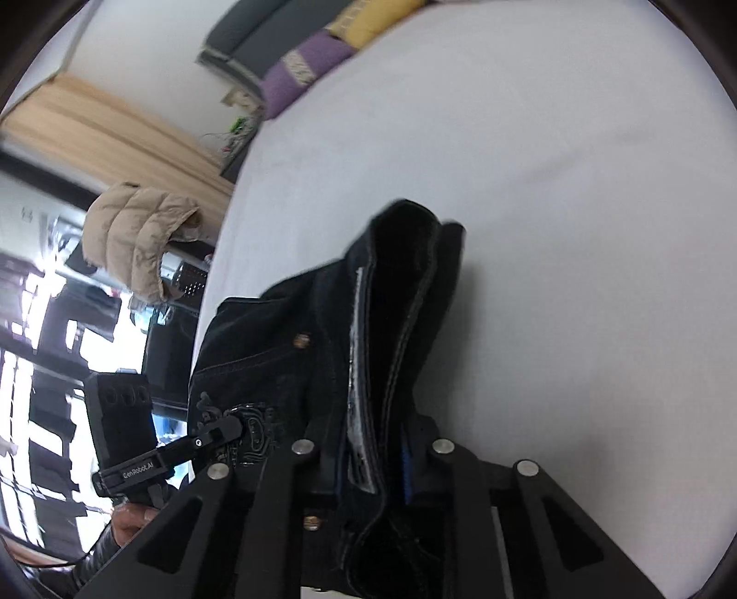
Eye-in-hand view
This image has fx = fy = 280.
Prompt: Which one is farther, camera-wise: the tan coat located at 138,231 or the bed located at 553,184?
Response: the tan coat

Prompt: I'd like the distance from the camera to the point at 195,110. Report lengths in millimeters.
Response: 1596 mm

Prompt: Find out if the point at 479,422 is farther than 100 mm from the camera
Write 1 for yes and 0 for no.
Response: 1

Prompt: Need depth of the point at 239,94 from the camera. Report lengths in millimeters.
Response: 1593 mm

